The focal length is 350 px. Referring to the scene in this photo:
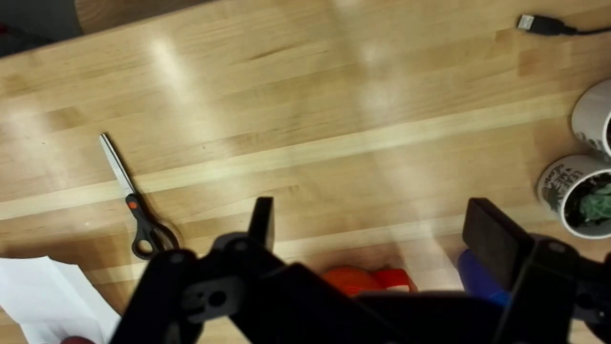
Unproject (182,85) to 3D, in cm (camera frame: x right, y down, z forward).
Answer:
(-14.8, -10.4, 41.8)

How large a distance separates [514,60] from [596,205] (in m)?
0.177

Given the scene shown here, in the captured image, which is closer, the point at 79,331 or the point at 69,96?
the point at 69,96

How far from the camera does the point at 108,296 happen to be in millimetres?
546

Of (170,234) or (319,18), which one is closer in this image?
(319,18)

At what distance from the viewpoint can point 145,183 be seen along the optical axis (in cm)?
46.9

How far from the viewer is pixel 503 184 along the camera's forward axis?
16.80 inches

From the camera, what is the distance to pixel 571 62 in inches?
14.63

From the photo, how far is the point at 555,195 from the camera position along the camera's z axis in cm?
38.0

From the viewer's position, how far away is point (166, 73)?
1.360ft

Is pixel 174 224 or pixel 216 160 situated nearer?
pixel 216 160

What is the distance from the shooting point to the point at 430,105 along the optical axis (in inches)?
15.77

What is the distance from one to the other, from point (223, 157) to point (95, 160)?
0.570ft

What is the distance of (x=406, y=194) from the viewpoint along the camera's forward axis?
442 millimetres

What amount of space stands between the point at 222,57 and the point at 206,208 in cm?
19.9

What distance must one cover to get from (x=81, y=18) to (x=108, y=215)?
48.4 cm

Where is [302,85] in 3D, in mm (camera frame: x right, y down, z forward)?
(-4, -101, 406)

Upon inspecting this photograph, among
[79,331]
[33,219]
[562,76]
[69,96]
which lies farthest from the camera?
[79,331]

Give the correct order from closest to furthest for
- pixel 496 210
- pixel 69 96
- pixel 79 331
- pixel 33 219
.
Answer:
pixel 496 210 < pixel 69 96 < pixel 33 219 < pixel 79 331

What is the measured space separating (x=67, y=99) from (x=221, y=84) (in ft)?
0.652

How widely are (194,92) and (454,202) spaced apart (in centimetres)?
34.8

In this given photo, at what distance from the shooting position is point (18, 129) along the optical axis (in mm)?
456

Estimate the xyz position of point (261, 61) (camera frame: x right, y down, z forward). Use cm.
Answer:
(-5.1, -12.7, 40.0)
